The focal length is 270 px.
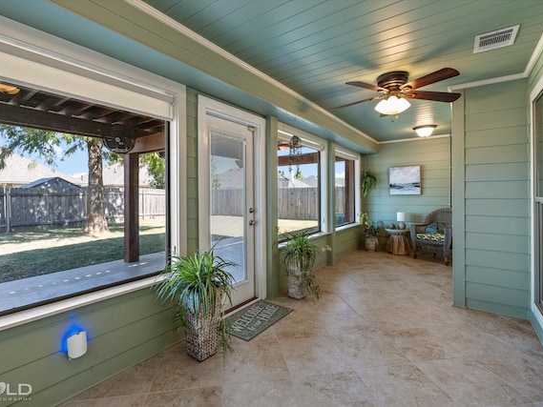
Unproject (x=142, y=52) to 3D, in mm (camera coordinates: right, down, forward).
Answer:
(-850, -994, 1793)

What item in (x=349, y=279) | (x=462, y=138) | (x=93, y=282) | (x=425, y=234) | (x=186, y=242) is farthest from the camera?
(x=425, y=234)

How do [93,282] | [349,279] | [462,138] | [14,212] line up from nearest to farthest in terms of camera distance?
[14,212]
[93,282]
[462,138]
[349,279]

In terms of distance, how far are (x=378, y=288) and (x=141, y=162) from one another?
3.21m

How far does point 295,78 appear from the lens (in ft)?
9.14

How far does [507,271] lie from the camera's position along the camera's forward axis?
2800mm

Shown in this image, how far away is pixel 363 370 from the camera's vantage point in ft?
6.40

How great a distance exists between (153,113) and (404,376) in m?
2.69

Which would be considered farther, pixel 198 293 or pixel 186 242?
pixel 186 242

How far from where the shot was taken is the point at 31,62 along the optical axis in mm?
1555

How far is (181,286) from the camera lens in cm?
203

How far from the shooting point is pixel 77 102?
184 cm

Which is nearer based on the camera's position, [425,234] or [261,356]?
[261,356]

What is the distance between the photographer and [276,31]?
6.50 ft

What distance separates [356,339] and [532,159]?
2.38m

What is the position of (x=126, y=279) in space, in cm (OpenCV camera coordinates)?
(-111, 59, 209)

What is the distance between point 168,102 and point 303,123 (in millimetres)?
1956

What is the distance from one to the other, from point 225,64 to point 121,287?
1957 millimetres

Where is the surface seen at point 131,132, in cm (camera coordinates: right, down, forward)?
(-115, -58, 222)

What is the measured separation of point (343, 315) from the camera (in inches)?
111

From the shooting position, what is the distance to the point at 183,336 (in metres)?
2.38

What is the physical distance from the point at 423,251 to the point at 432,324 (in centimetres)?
336
